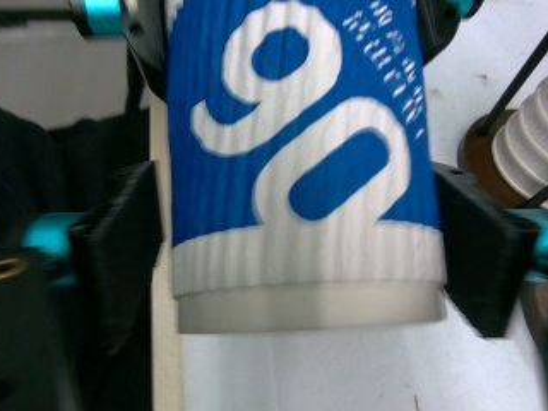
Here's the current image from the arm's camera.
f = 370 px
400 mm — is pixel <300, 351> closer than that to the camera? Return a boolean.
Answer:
True
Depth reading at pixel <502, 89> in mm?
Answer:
315 mm.
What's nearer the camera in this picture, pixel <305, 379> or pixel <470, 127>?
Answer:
Pixel <305, 379>.
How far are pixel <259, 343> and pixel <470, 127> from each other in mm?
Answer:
211 mm.
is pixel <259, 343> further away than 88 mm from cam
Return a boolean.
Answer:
True
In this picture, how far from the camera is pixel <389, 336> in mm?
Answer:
201 mm.
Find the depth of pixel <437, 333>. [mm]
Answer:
204 mm.
